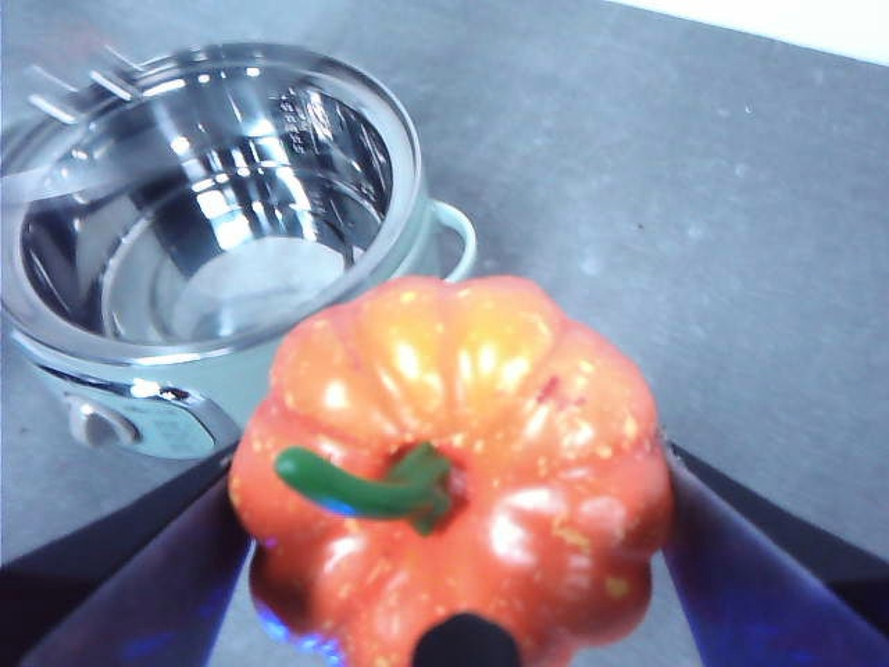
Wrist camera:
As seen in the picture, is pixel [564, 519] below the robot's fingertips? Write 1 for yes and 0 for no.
1

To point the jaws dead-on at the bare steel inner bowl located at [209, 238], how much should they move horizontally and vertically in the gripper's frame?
left: 18.0 centimetres, down: 3.1 centimetres

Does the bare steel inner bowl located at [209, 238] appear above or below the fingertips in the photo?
above

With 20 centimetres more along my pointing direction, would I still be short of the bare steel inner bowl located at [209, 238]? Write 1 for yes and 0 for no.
1

